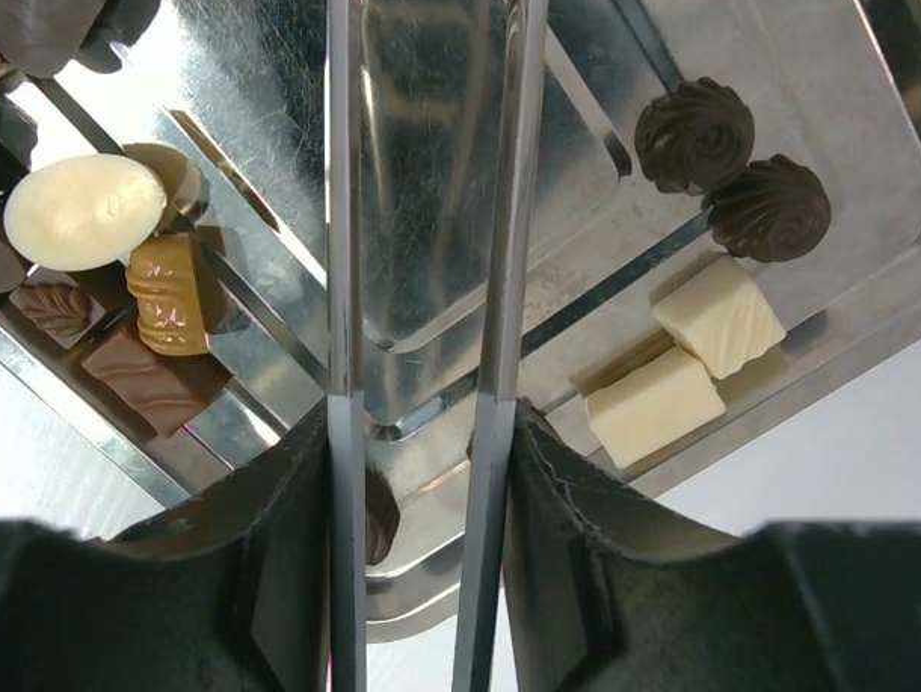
Hit the chocolate seen at (83, 210) from its left side, as seen in the image: would it move toward the picture's middle?
=> Yes
Would pushing the chocolate seen at (83, 210) toward the gripper mean moving it leftward in the camera's view?
=> No
